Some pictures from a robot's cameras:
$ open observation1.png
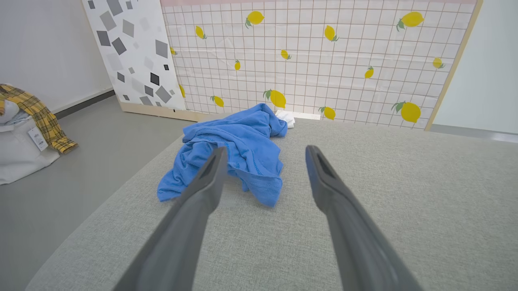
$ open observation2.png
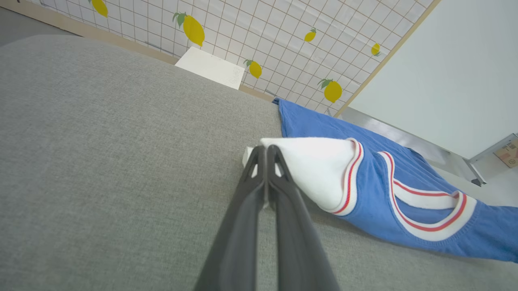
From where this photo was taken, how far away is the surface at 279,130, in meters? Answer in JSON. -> {"result_m": 0.281}
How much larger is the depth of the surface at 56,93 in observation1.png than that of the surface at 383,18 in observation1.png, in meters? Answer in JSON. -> {"result_m": 0.651}
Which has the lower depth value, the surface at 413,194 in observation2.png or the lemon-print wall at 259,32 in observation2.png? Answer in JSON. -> {"result": "surface at 413,194 in observation2.png"}
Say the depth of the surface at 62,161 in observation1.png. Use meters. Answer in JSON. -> {"result_m": 1.010}
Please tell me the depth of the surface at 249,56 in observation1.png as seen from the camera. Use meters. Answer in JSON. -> {"result_m": 0.921}
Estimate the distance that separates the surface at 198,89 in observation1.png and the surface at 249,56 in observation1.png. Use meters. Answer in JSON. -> {"result_m": 0.361}
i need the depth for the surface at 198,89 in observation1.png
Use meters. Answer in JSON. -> {"result_m": 1.103}
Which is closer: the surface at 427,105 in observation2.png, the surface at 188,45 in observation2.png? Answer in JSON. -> {"result": "surface at 188,45 in observation2.png"}
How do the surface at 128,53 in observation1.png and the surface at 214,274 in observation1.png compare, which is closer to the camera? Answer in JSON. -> {"result": "surface at 214,274 in observation1.png"}
